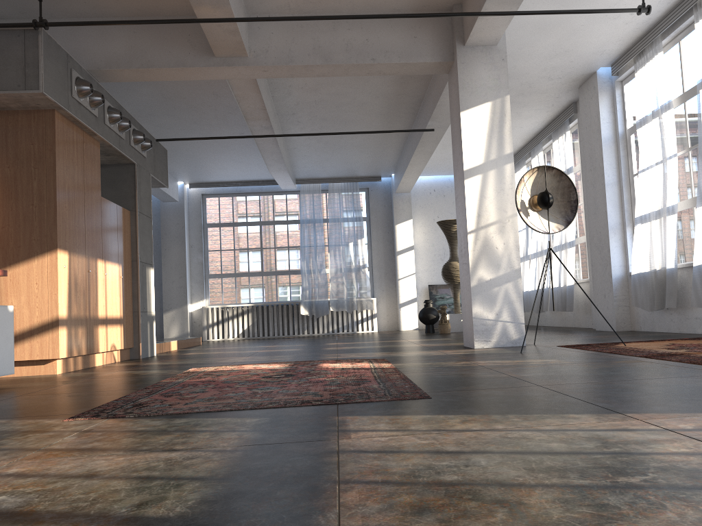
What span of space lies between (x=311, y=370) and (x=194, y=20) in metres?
3.56

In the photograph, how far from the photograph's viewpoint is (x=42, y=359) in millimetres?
6126

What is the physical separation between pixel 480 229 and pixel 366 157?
7220 millimetres

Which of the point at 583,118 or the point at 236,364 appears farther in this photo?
the point at 583,118

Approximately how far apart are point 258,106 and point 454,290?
5850mm

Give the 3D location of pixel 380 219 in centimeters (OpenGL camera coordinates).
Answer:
(8, 148, -1580)

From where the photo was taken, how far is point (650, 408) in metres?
2.44

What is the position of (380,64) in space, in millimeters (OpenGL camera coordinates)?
(36, 2484, -7098)

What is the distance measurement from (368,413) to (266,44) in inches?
219

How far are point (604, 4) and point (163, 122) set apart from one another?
286 inches

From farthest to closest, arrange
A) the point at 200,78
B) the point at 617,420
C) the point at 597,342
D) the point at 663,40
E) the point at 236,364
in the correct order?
the point at 663,40, the point at 200,78, the point at 597,342, the point at 236,364, the point at 617,420

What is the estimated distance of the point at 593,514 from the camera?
1.25 meters

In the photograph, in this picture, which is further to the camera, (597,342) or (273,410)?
(597,342)

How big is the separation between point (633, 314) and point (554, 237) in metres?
3.12

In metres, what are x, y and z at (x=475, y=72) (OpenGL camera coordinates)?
(1.13, 2.35, -6.97)

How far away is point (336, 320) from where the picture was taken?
15.2 meters

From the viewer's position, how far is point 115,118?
7454mm

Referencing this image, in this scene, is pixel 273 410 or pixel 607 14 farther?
pixel 607 14

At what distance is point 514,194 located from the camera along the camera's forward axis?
22.7 ft

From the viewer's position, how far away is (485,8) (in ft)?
20.1

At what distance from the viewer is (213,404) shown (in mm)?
3203

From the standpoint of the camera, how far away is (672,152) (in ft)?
25.4

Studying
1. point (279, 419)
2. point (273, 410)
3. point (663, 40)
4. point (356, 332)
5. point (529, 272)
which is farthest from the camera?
point (356, 332)
